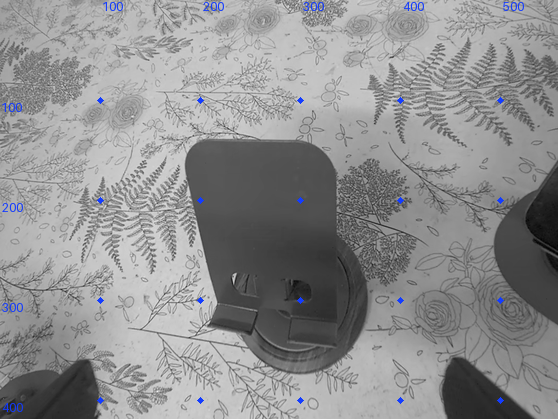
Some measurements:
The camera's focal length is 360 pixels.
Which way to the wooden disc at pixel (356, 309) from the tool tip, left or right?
I'm going with right.
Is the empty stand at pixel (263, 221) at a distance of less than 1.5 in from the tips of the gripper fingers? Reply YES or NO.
NO
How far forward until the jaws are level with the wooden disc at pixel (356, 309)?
About 4.2 in, forward only.
